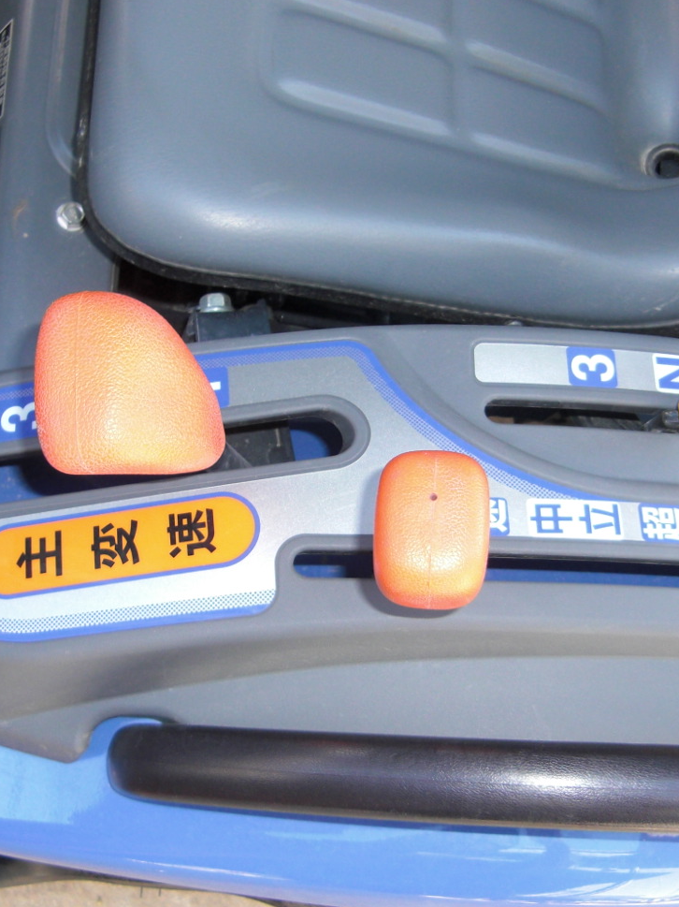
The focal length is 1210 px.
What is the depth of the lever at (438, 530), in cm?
46.0
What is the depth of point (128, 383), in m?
0.430
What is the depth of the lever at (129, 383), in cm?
45.5
